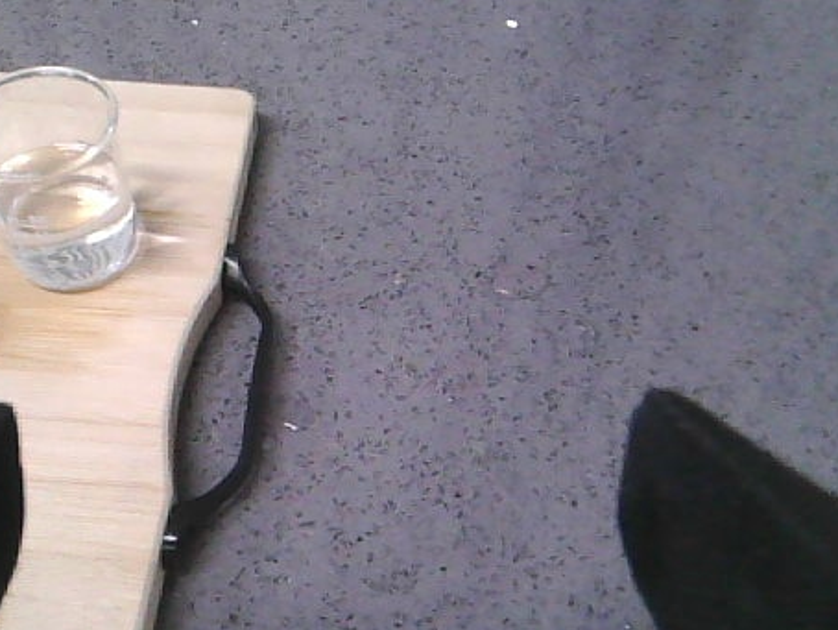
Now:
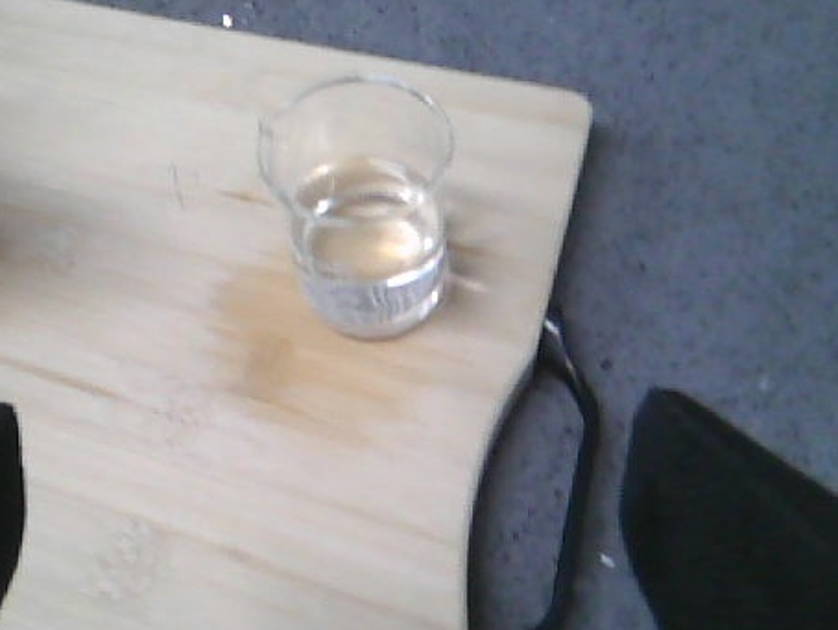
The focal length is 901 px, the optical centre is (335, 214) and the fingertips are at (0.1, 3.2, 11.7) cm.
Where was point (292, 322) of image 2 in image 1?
[8, 289]
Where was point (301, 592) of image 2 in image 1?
[29, 487]
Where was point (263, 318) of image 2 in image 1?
out of view
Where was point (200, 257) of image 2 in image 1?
out of view
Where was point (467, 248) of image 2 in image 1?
[157, 212]
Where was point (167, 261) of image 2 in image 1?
out of view
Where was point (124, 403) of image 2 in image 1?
out of view
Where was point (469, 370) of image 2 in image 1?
[164, 300]
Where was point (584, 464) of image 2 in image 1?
[262, 357]
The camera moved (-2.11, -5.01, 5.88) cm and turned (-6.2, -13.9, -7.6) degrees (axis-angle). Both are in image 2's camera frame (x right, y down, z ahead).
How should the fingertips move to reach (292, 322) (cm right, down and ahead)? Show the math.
Match in image 1: (8, 289)
Lens distortion: small
Corrected for the turn = (8, 289) rotated by (6.2, 13.9, 7.6) degrees = (239, 162)
Shift in y = 162 - 322 = -160 px
Pixels from centre = 162 - 214 = -52 px
Depth = (focal length * move down - pixels from centre * move ahead) / shift = (901 * (-5.01) - (-52) * 5.88) / (-160) = (-4514.01 - (-305.76)) / (-160) = -4208.25 / (-160) = 26.3 cm
Right of the camera = (x - centre x) * depth / focal length = (292 - 335) * 26.3 / 901 = -1.3 cm
Down from the camera = (y - centre y) * depth / focal length = (322 - 214) * 26.3 / 901 = 3.2 cm
Offset = (right, down, depth) - fingertips = (-1.3, 3.2, 26.3) - (0.1, 3.2, 11.7) = (-1.4, 0.0, 14.6) cm
Between the fingers? no
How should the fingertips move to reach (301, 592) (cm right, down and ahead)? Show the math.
Match in image 1: (29, 487)
Lens distortion: small
Corrected for the turn = (29, 487) rotated by (6.2, 13.9, 7.6) degrees = (238, 347)
Shift in y = 347 - 592 = -245 px
Pixels from centre = 347 - 214 = 133 px
Depth = (focal length * move down - pixels from centre * move ahead) / shift = (901 * (-5.01) - 133 * 5.88) / (-245) = (-4514.01 - 782.04) / (-245) = -5296.05 / (-245) = 21.6 cm
Right of the camera = (x - centre x) * depth / focal length = (301 - 335) * 21.6 / 901 = -0.8 cm
Down from the camera = (y - centre y) * depth / focal length = (592 - 214) * 21.6 / 901 = 9.1 cm
Offset = (right, down, depth) - fingertips = (-0.8, 9.1, 21.6) - (0.1, 3.2, 11.7) = (-0.9, 5.9, 9.9) cm
Between the fingers? no
